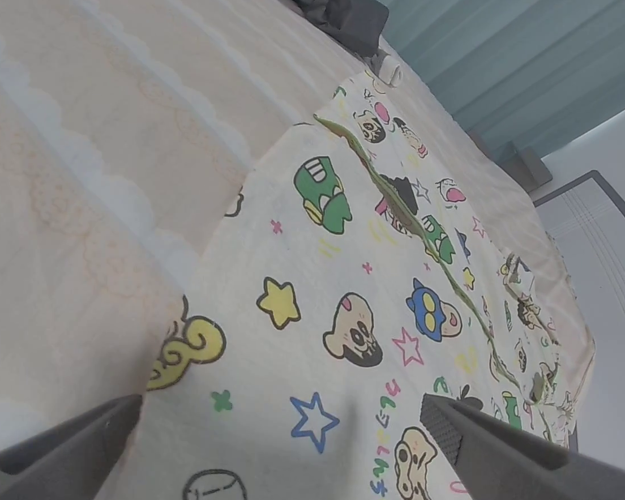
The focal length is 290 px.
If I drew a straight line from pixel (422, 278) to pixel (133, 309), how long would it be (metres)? 0.196 metres.
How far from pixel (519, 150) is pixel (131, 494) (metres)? 1.925 metres.
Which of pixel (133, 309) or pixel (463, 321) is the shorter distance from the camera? Pixel (133, 309).
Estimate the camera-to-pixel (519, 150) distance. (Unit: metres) 1.420 metres.
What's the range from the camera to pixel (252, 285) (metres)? 0.119 metres.
